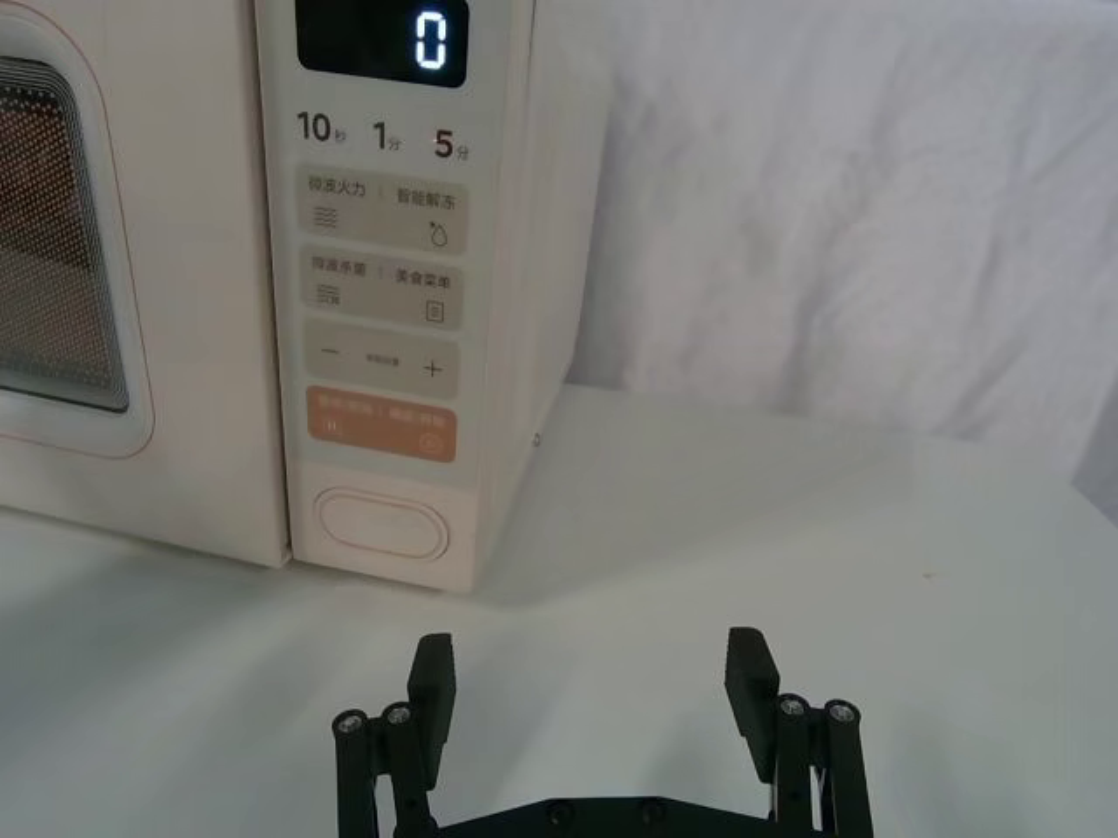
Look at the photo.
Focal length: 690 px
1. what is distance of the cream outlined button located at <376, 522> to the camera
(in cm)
27.9 cm, roughly.
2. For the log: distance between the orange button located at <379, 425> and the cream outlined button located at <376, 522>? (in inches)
They're about 1.8 in apart.
